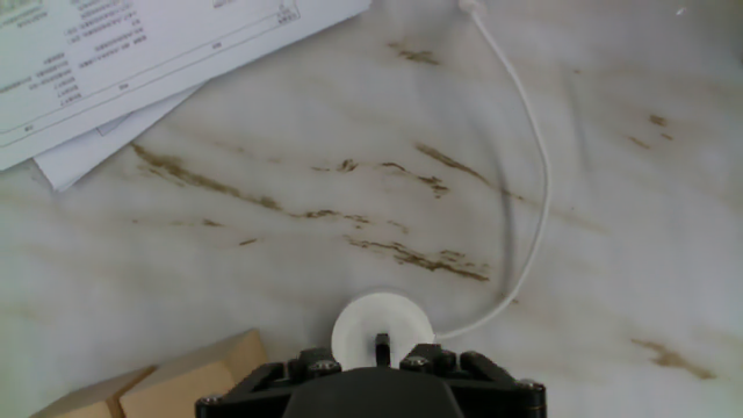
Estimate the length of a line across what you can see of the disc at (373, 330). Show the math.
True size ≈ 5.8 cm
Edges: (332, 333), (430, 326)
Size in the image = √((430 - 332)² + (333 - 326)²) = 98 px
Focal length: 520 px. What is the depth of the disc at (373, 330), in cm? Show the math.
Distance = focal length × true size / size in the image = 520 × 5.8 / 98 = 30.8 cm
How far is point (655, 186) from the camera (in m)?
0.314
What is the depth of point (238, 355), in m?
0.285
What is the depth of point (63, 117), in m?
0.317
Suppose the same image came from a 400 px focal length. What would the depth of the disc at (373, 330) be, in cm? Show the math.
Distance = focal length × true size / size in the image = 400 × 5.8 / 98 = 23.7 cm
